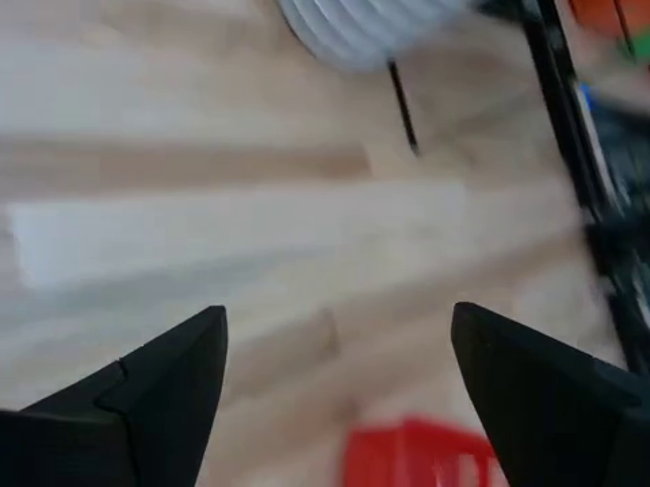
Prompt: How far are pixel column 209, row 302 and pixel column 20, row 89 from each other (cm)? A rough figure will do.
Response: I'd say 15 cm.

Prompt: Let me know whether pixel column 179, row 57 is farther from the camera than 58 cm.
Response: No

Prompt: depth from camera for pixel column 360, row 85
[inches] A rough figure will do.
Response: That's 16 in.

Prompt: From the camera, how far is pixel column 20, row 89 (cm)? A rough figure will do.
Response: Roughly 21 cm.

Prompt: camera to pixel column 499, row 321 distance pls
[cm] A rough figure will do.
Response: About 9 cm.

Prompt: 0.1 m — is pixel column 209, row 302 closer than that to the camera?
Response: No

